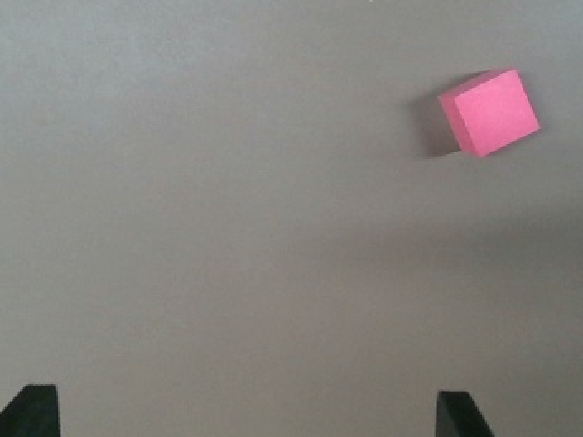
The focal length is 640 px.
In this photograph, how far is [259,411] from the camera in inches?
27.15

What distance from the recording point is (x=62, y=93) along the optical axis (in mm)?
619

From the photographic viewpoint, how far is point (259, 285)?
0.660 m

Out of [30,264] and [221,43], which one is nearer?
[221,43]

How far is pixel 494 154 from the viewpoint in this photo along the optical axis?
0.630 meters

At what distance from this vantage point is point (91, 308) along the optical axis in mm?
666

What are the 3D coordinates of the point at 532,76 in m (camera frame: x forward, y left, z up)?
(0.614, -0.233, 0.137)

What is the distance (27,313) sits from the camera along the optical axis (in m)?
0.668

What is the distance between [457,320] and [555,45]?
28.9cm

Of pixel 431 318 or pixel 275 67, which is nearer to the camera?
pixel 275 67

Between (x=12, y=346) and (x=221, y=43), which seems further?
(x=12, y=346)

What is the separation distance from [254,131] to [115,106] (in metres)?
0.138

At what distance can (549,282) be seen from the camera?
0.658 metres

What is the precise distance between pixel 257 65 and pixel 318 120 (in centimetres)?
7.9

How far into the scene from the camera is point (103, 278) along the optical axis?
0.659 meters

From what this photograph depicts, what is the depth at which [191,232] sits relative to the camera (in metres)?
0.648

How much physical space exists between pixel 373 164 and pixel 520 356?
256 mm

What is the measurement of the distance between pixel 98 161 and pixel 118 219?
0.061 m

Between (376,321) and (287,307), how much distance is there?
0.306ft

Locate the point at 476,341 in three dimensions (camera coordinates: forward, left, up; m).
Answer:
(0.672, -0.191, -0.127)

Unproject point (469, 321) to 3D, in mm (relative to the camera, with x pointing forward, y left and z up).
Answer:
(667, -183, -106)
